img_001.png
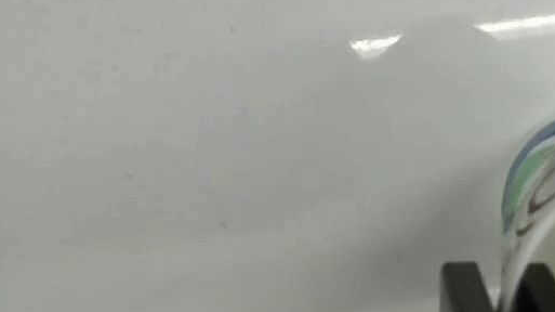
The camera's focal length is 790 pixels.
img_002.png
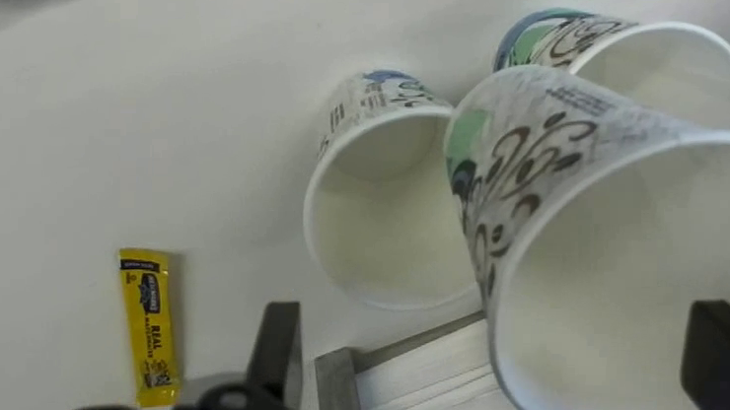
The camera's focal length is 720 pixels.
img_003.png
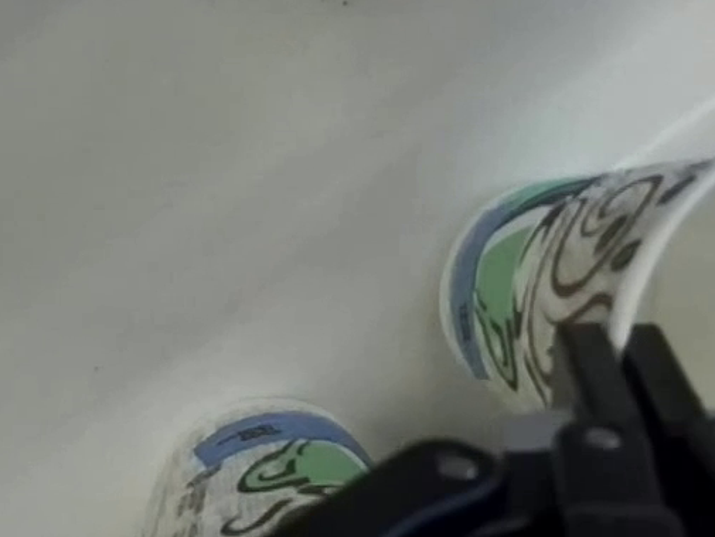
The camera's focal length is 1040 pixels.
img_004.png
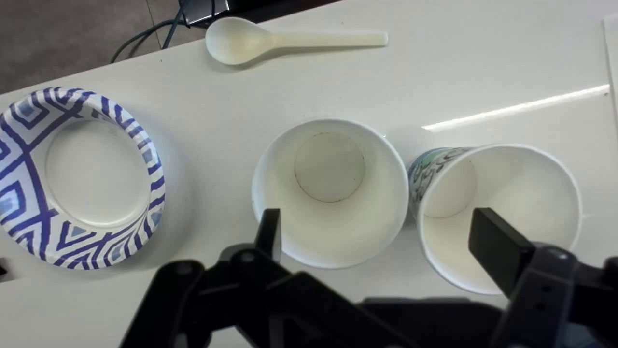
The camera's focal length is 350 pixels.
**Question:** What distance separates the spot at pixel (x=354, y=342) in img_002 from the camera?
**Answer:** The spot at pixel (x=354, y=342) in img_002 sits about 44.9 cm away.

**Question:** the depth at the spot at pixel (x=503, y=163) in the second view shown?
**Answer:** Approximately 18.7 cm.

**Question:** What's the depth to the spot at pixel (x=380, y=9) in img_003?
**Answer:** The camera is 25.7 cm from the spot at pixel (x=380, y=9) in img_003.

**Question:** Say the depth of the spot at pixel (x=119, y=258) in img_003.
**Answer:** I'd estimate 26.6 cm.

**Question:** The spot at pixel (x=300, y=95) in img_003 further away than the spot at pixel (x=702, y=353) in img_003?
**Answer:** Yes.

